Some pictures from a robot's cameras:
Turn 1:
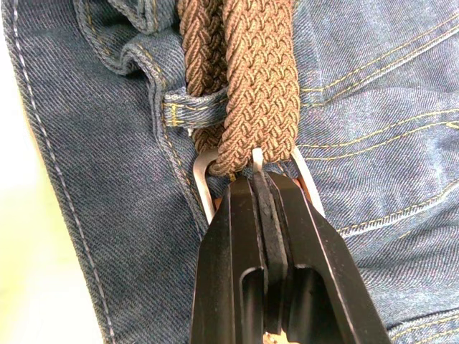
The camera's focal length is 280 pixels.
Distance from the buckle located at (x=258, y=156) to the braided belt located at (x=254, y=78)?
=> 2.4cm
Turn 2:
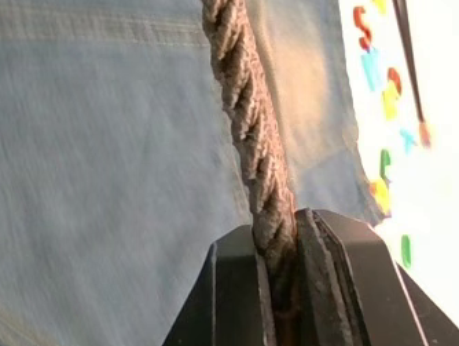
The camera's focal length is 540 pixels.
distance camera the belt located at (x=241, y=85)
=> 8.2cm
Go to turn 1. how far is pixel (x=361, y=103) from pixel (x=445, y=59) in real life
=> 7.8cm
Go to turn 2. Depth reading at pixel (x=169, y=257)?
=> 23.3cm
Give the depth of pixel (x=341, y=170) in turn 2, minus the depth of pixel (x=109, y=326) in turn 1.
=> 33.3cm
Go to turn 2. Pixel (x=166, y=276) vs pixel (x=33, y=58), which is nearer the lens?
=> pixel (x=33, y=58)
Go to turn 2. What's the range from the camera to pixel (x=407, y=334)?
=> 6.3cm
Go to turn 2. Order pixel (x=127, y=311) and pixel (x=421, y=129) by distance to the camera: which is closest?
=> pixel (x=127, y=311)
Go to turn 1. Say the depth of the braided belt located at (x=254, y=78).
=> 8.2cm
